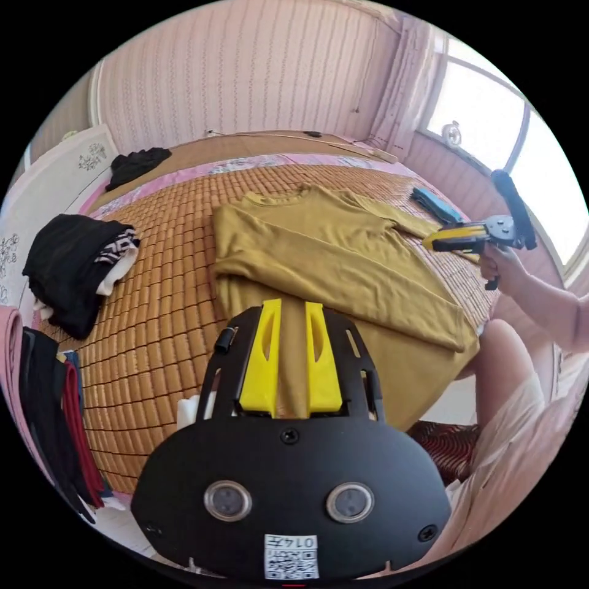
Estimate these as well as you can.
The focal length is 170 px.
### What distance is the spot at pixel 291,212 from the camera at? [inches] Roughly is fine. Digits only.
14

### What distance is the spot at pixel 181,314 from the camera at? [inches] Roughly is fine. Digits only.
9

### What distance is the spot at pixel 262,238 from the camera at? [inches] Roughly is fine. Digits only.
12

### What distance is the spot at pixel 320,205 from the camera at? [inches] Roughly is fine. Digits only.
16

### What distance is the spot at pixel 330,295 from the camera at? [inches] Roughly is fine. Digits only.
10

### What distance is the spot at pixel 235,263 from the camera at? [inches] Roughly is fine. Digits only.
10

